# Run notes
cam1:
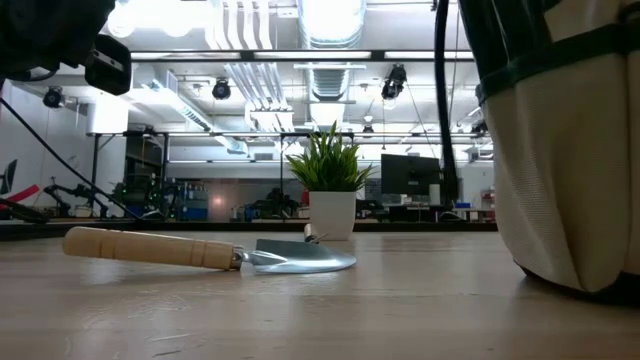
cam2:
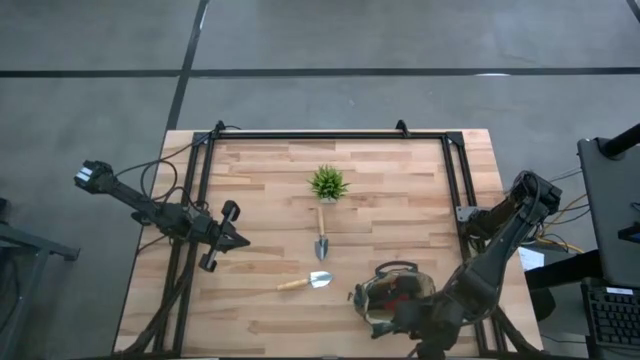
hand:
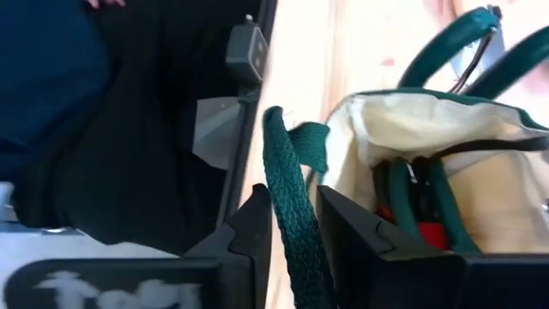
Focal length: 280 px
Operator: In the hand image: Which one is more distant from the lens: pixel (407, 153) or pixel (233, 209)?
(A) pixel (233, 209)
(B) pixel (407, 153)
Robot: A
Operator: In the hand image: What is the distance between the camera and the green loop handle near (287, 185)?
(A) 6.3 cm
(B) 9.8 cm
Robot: B
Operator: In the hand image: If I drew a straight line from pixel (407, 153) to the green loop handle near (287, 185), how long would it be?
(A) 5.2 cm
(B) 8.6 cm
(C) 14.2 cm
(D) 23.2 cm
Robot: C
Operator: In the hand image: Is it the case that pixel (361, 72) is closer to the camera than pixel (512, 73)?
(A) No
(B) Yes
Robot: A
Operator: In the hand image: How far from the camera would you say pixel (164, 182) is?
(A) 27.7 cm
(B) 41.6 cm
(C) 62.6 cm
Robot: B
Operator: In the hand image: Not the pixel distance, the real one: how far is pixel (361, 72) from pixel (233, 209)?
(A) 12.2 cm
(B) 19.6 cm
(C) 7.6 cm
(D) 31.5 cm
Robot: B
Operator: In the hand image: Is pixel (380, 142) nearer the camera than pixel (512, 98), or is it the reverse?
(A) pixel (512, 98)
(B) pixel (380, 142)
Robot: B
